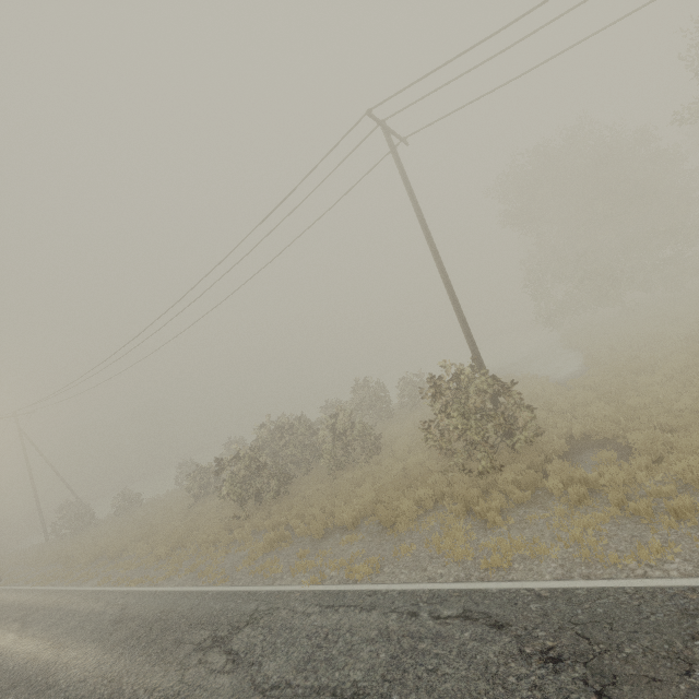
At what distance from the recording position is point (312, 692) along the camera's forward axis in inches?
208

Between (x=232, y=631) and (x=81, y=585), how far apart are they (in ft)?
42.7

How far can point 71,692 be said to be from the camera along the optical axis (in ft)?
25.0

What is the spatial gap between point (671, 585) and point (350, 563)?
251 inches

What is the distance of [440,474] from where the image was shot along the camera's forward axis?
11352mm

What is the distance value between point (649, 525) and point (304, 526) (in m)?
9.28

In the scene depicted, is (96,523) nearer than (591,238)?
No

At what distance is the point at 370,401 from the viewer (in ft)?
80.2

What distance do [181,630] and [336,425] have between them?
31.1ft

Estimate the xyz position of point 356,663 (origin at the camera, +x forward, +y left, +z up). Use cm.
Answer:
(552, -11, -496)

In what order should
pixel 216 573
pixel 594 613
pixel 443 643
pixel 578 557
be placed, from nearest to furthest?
pixel 594 613
pixel 443 643
pixel 578 557
pixel 216 573

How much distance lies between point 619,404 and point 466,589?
29.2 feet

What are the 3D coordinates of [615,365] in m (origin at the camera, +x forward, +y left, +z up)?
(15.75, -11.98, -0.71)

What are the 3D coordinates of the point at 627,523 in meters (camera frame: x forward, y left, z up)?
(6.55, -5.21, -3.27)

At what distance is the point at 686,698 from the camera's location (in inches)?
140

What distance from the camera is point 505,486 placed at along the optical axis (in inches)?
360

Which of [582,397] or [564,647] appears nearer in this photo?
[564,647]

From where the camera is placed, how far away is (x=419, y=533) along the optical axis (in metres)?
8.98

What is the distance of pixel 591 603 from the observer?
504cm

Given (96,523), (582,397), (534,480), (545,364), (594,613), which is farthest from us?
(96,523)

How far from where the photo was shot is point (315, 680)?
5477mm

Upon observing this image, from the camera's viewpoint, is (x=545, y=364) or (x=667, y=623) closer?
(x=667, y=623)

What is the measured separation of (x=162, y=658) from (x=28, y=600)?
1414cm
